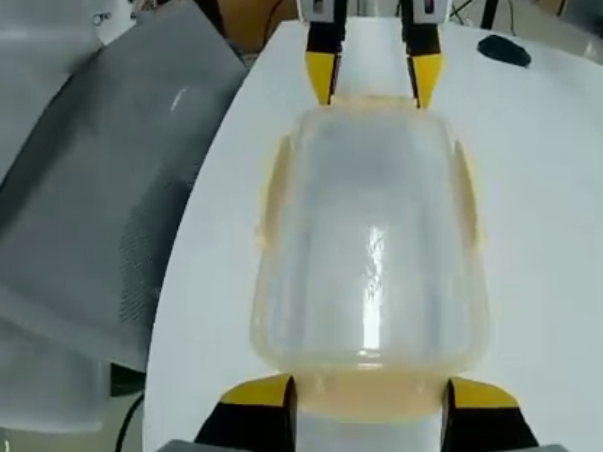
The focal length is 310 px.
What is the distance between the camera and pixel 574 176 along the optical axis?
252 millimetres

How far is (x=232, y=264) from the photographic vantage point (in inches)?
10.31

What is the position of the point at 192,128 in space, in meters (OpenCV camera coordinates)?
(-0.145, -0.123, 0.362)

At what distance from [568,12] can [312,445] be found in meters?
5.481

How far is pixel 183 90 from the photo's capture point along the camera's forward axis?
348 millimetres

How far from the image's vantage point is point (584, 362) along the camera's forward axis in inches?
6.10

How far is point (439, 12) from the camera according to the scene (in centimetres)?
15.2

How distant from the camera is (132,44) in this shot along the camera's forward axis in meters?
0.275

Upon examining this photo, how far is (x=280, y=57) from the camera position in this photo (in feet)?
1.471

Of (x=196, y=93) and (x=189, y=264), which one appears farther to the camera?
(x=196, y=93)

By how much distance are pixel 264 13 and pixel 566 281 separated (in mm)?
2007

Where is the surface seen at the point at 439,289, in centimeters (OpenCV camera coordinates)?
(8.7, 4.1, 17.6)

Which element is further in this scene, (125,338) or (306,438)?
(125,338)

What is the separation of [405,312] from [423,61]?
170mm

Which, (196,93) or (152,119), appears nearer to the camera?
(152,119)

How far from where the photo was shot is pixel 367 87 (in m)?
0.369

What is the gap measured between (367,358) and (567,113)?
0.464m

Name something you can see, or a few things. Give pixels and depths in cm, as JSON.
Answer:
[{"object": "grey chair", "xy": [102, 207], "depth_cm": 24.7}, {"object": "end latch", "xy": [370, 399], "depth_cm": 10.7}, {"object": "dark mouse", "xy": [505, 48], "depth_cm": 37.9}]
